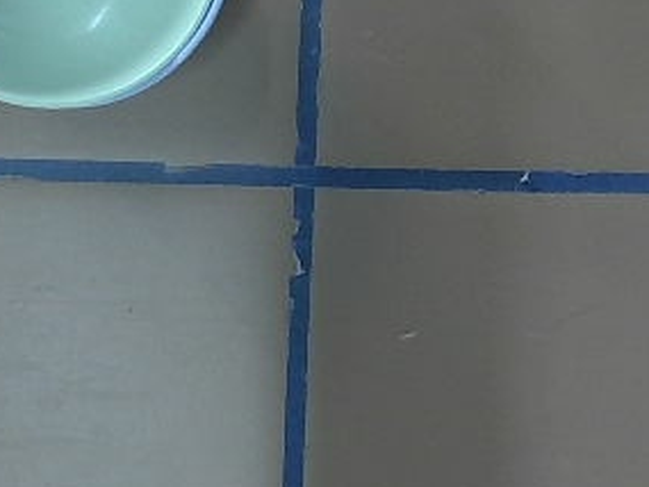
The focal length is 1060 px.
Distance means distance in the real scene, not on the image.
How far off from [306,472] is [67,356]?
125mm

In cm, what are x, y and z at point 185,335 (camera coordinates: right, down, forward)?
(-6.5, 4.3, 49.2)

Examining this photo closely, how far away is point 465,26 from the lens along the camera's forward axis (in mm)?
481

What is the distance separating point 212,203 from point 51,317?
92mm

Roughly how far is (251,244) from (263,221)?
0.01 m

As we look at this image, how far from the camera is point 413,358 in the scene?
501 mm

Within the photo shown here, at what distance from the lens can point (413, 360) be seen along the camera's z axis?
1.642 ft

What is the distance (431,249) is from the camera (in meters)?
0.49

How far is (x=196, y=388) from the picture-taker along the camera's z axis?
49.5cm

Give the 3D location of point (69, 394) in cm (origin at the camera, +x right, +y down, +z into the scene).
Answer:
(-12.0, 7.1, 49.2)

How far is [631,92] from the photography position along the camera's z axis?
490mm

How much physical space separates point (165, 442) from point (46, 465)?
5.7 centimetres

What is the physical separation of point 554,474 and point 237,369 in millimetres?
159

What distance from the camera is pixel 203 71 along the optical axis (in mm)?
476

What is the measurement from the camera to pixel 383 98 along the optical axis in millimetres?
483

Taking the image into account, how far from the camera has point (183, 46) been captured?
16.62 inches

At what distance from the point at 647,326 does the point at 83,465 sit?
0.897ft

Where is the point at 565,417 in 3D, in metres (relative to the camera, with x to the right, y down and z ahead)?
(0.114, 0.082, 0.509)
